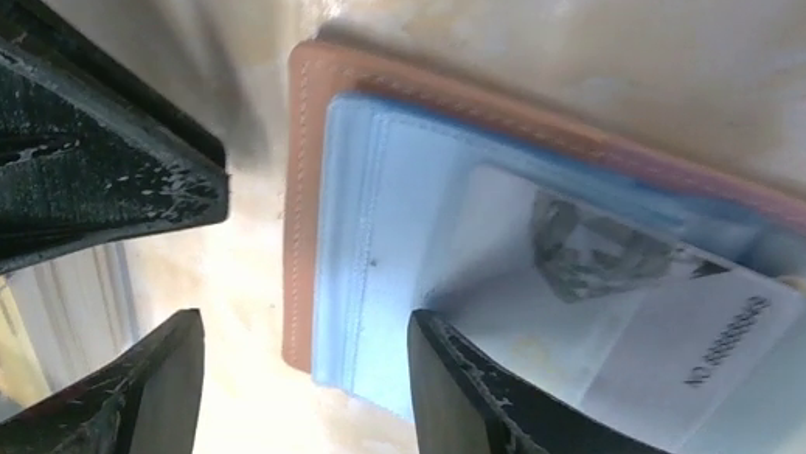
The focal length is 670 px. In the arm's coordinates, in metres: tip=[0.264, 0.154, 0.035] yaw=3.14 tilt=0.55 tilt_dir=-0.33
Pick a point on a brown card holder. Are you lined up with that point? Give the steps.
Brown card holder: at (334, 69)
Where the gripper would land: (334, 284)
Error right in the picture ≈ -0.004 m
Error up in the picture ≈ 0.053 m
Picture right, in the arm's axes = (cos(yaw), sin(yaw)) = (cos(3.14), sin(3.14)) = (-1.000, 0.002)
Picture up, in the arm's axes = (-sin(yaw), cos(yaw)) = (-0.002, -1.000)
Move = error right × picture right + error up × picture up = -0.004 × (-1.000, 0.002) + 0.053 × (-0.002, -1.000) = (0.004, -0.053) m
Target = tip + move = (0.264, 0.154) + (0.004, -0.053) = (0.268, 0.101) m
Distance to move = √(0.004² + (-0.053)²) = 0.053 m
Lined up (within 0.02 m)? 0.053 ≥ 0.02, so no
